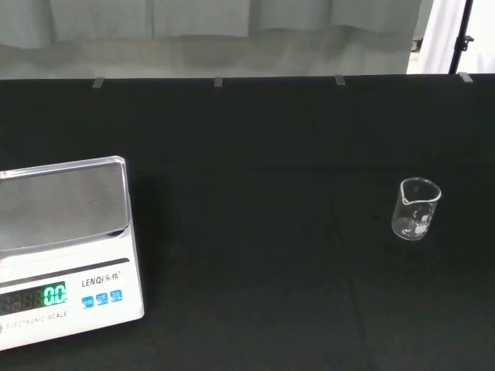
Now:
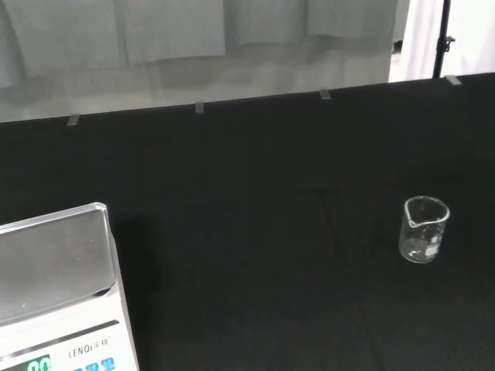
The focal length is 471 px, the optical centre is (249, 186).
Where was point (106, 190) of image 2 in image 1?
[124, 149]
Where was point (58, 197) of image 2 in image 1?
[79, 151]
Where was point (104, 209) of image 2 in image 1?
[122, 162]
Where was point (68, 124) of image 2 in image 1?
[93, 85]
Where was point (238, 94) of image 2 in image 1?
[257, 76]
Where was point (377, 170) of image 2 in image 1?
[381, 154]
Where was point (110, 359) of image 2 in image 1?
[119, 291]
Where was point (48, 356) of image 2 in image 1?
[63, 283]
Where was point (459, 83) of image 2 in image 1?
[471, 80]
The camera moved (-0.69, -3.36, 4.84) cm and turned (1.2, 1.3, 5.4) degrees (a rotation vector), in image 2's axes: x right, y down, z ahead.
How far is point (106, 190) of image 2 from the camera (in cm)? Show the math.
Match in image 1: (124, 149)
Lens distortion: small
Without the rotation = (124, 149) rotated by (-1.2, -1.3, -5.4) degrees = (110, 171)
Disparity in y = 171 - 190 = -19 px
Pixels from centre = 171 - 186 = -15 px
Depth = (focal length * move down - pixels from centre * move ahead) / disparity = (471 * (-3.36) - (-15) * 4.84) / (-19) = (-1582.56 - (-72.6)) / (-19) = -1509.96 / (-19) = 79.5 cm
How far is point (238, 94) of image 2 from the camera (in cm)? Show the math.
Match in image 1: (257, 76)
Lens distortion: small
Without the rotation = (257, 76) rotated by (-1.2, -1.3, -5.4) degrees = (236, 87)
Disparity in y = 87 - 94 = -7 px, too small to triangulate
Estimated depth: about 138.2 cm
